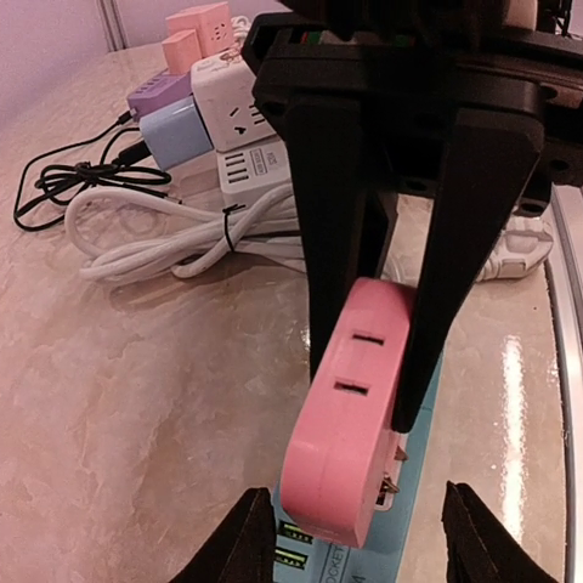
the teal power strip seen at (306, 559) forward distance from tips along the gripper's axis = 1.2cm
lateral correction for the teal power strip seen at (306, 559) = left
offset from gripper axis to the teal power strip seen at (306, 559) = left 1.7cm / down 5.1cm
